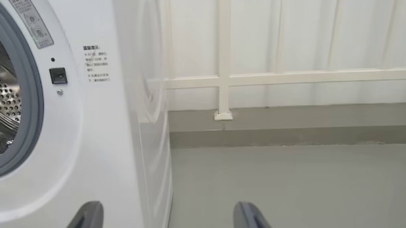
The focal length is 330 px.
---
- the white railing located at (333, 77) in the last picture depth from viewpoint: 4.2 ft.
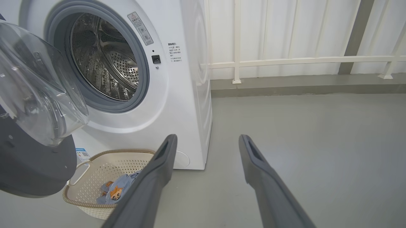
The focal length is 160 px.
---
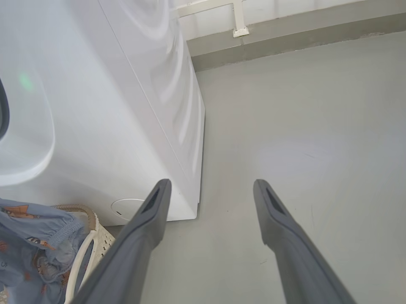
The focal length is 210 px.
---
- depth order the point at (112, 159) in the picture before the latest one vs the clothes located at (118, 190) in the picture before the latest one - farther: The point at (112, 159) in the picture before the latest one.
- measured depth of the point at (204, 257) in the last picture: 1.3 ft.
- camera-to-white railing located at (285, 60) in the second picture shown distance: 3.7 ft.
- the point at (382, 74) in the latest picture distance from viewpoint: 2.0 ft.
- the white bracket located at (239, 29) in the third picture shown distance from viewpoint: 2.9 ft.
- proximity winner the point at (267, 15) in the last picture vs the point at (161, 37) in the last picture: The point at (161, 37) in the last picture.
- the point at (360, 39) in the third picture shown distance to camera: 2.5 ft.
